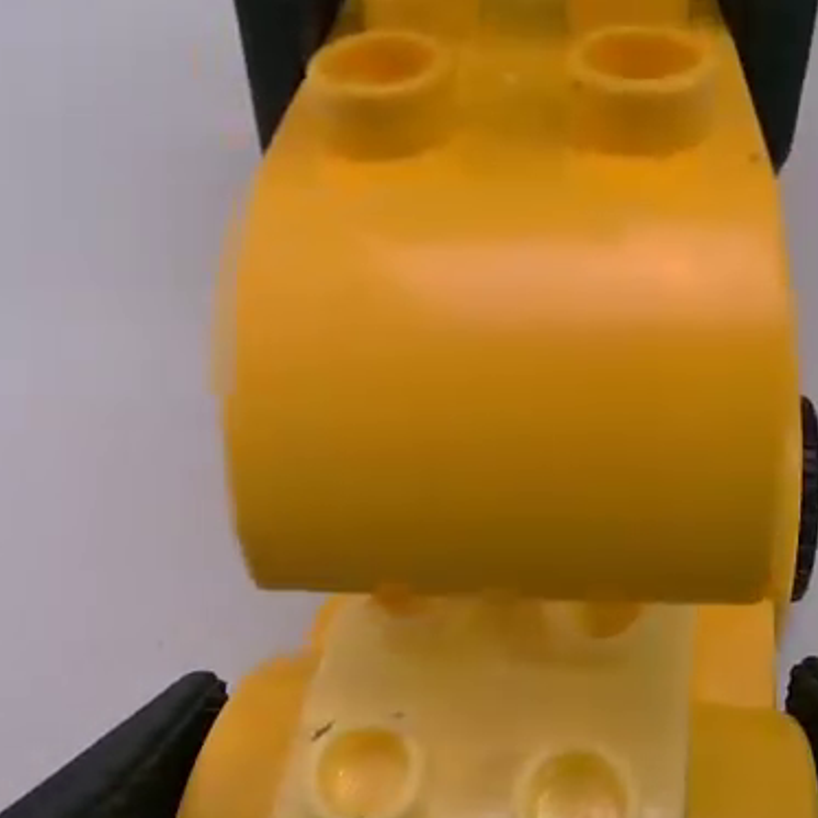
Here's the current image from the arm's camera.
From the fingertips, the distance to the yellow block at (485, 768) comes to 0.037 meters.
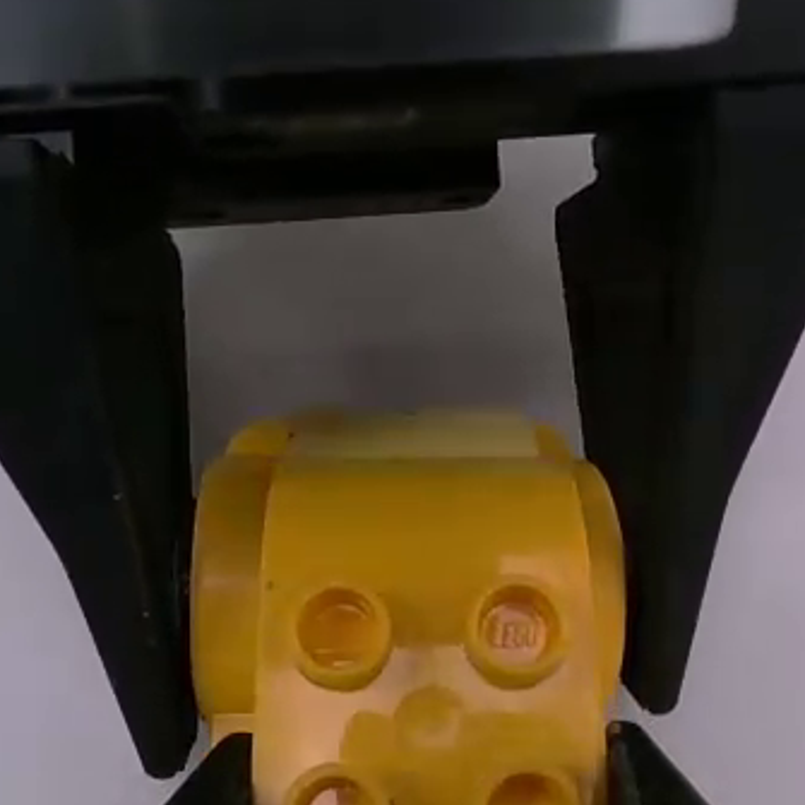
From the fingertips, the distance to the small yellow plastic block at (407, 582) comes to 0.021 meters.
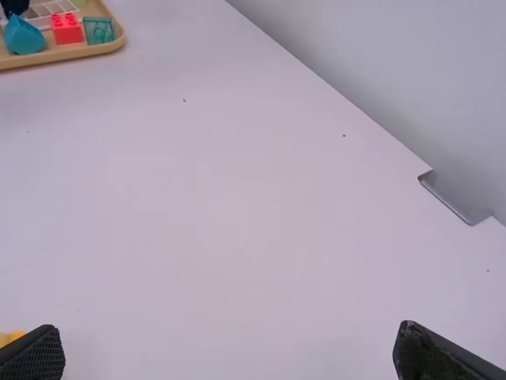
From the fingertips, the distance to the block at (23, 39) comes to 0.433 meters.
